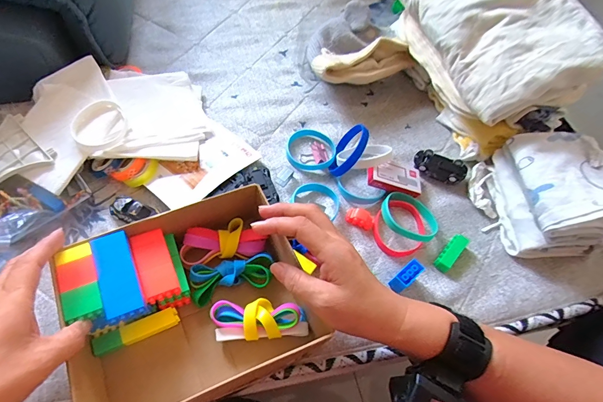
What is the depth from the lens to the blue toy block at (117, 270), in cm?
31.7
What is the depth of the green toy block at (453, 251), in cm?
41.8
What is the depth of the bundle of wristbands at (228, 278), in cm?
37.3
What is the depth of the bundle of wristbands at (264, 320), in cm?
34.8
